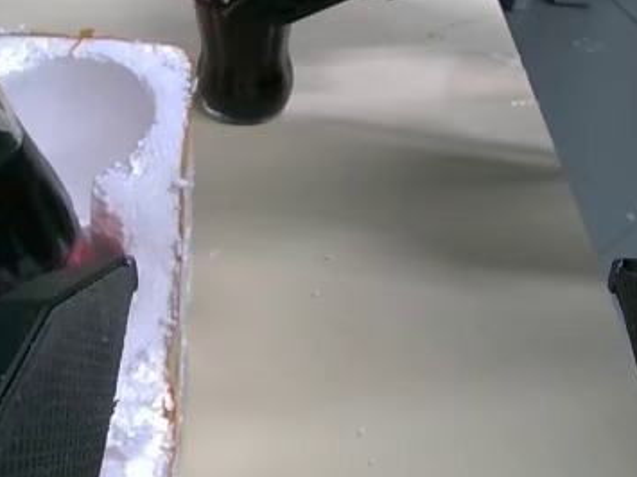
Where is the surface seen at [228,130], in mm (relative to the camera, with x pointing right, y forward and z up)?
(-50, 398, 61)

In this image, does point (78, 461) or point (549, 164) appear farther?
point (549, 164)

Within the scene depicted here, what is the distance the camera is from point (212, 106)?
1.299ft

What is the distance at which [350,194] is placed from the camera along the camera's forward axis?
0.37 m

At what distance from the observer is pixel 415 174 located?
385 millimetres

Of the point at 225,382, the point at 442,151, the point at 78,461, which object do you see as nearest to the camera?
the point at 78,461

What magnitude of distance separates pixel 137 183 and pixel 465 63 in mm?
302

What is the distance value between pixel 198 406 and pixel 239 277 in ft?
0.22

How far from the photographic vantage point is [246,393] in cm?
28.4

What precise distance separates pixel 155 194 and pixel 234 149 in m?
0.17

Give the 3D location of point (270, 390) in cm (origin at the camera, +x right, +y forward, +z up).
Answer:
(-2.0, 28.6, -6.1)

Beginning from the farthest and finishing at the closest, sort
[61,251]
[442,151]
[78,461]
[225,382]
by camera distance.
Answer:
[442,151], [225,382], [61,251], [78,461]

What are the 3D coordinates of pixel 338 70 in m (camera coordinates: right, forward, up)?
(0.012, 0.445, 0.106)

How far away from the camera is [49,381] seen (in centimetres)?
7.2

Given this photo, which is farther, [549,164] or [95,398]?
[549,164]

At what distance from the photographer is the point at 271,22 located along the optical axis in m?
0.35

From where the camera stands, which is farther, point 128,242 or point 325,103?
point 325,103

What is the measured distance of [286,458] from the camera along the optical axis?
0.876ft

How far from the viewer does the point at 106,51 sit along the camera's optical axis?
0.883 feet

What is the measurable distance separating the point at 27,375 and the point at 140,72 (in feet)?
0.70

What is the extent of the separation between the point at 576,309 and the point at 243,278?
0.508 feet

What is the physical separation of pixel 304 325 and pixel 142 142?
113 millimetres

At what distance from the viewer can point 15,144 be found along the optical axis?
0.17 meters
